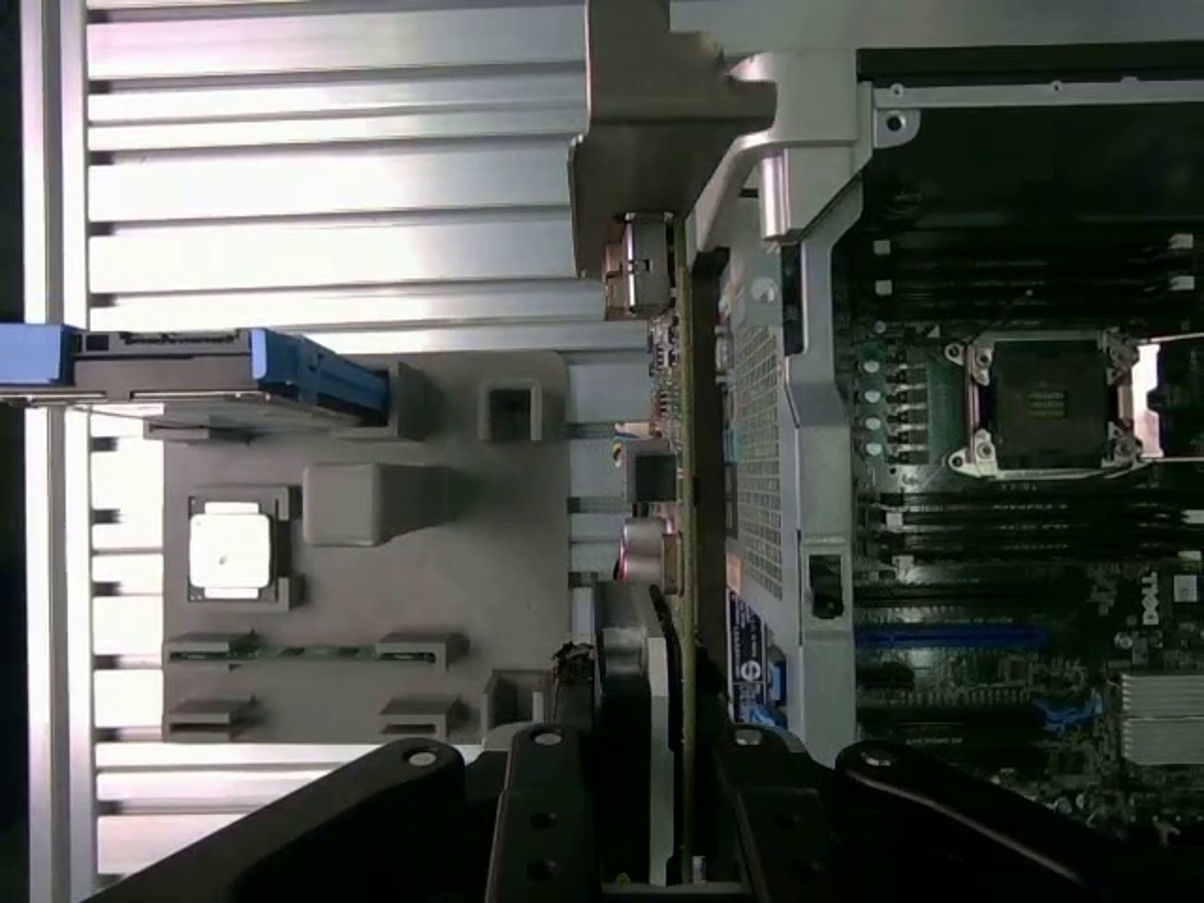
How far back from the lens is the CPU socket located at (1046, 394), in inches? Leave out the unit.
14.6
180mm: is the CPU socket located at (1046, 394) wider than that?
no
